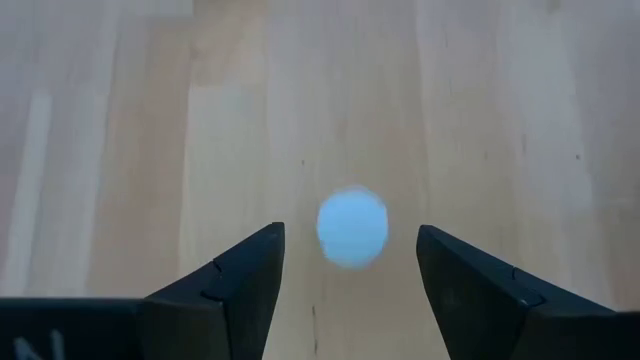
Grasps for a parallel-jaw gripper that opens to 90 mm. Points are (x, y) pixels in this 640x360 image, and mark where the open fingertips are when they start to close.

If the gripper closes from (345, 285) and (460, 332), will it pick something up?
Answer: No

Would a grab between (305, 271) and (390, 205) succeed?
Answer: Yes

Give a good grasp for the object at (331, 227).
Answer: [[327, 185], [364, 283]]

